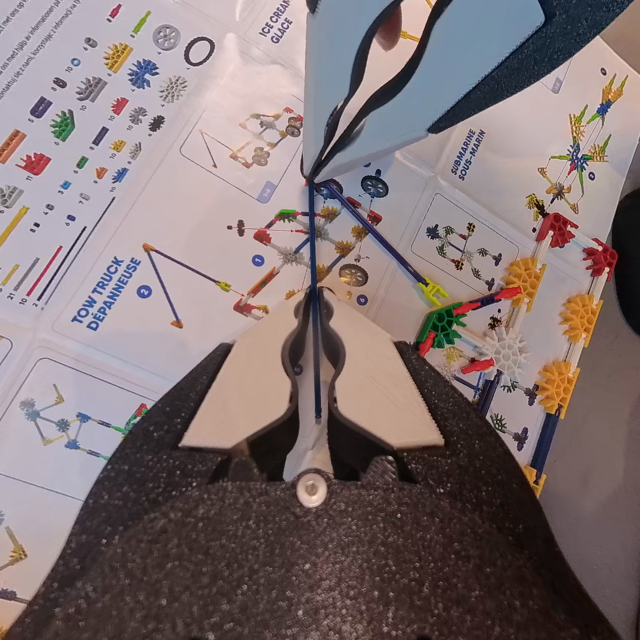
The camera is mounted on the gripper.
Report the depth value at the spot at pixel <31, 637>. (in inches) Approximately 1.5 inches.
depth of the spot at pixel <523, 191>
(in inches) Approximately 7.6 inches.
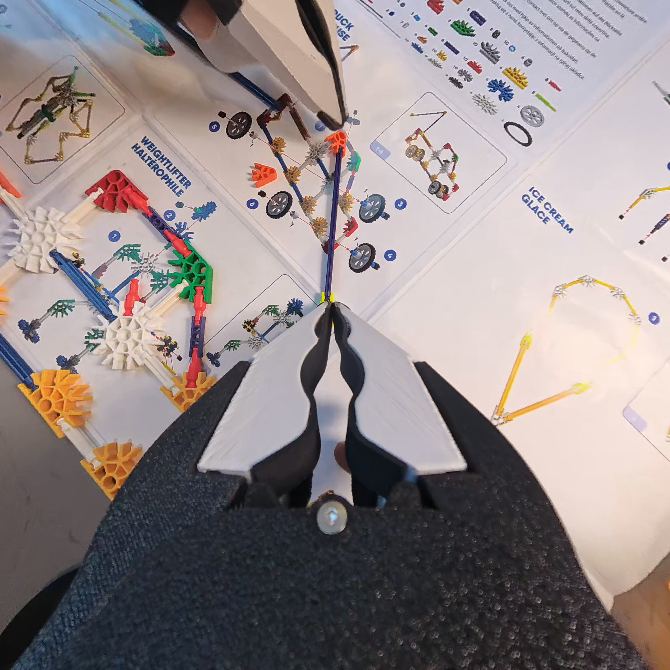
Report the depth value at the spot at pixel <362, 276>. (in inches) Approximately 6.4 inches.
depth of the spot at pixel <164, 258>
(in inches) Approximately 6.4 inches.
